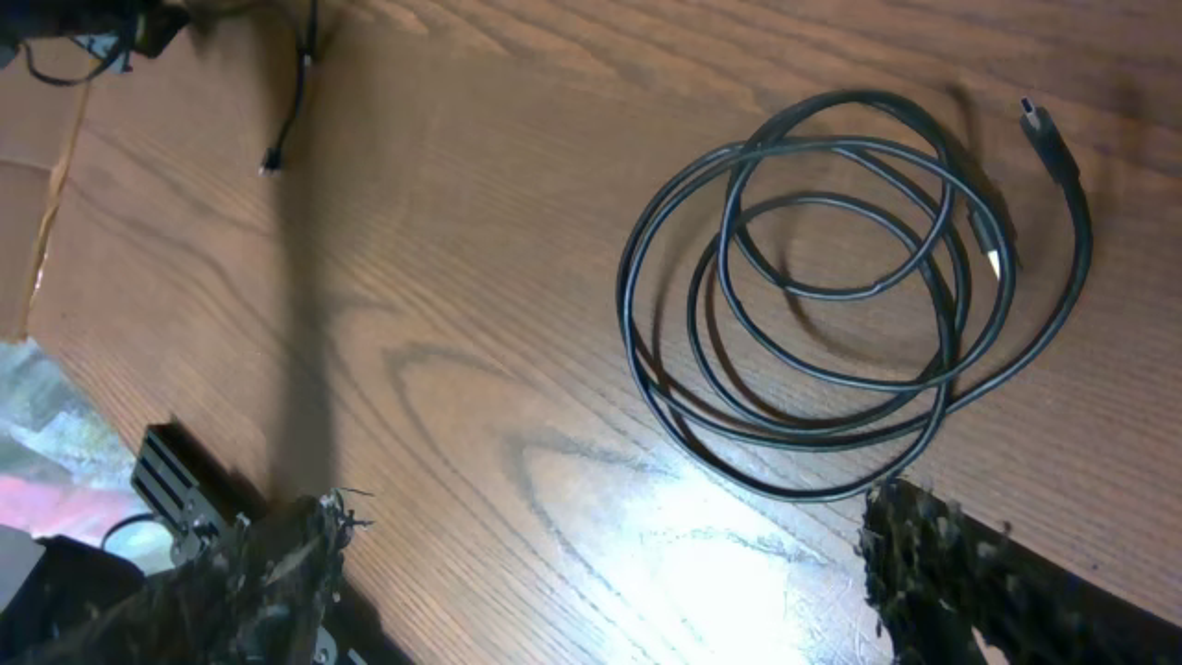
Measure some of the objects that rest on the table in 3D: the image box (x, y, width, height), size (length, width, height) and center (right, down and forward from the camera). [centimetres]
1. black USB cable: [617, 91, 475, 411]; [18.9, 18.6, 1.7]; [10.1, -1.7, 26.8] cm

